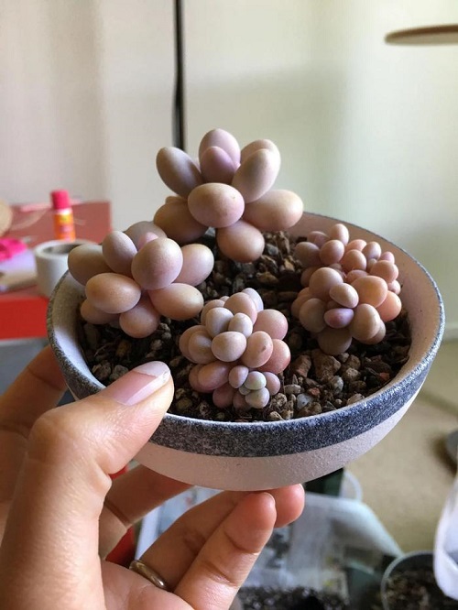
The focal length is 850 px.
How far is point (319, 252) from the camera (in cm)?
27.4
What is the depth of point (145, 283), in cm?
24.4
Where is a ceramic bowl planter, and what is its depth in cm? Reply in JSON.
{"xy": [273, 439], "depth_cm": 22.6}
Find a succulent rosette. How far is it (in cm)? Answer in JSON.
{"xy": [225, 195], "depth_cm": 25.7}
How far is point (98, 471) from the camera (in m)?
0.235
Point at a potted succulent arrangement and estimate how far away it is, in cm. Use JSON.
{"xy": [251, 321], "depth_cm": 24.1}
